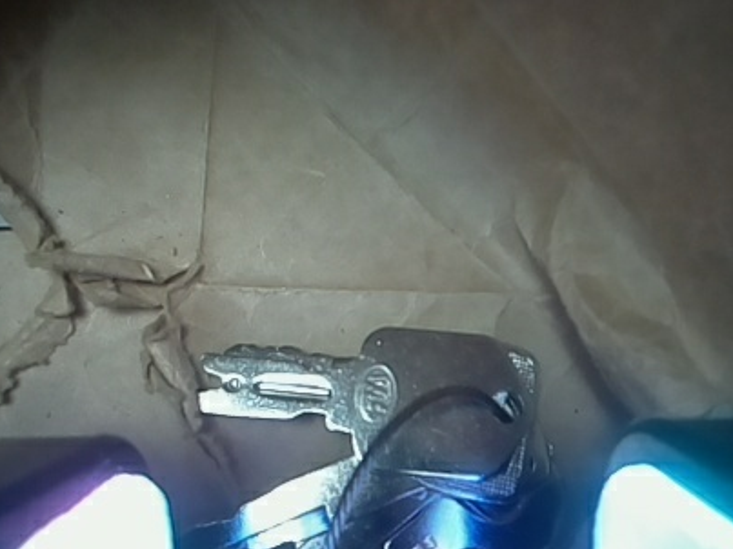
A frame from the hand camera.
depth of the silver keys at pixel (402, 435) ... 93mm
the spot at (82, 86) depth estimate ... 103mm
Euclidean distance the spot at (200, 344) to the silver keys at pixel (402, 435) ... 35mm
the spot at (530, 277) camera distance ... 106mm
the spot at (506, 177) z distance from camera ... 107mm
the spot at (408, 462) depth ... 92mm
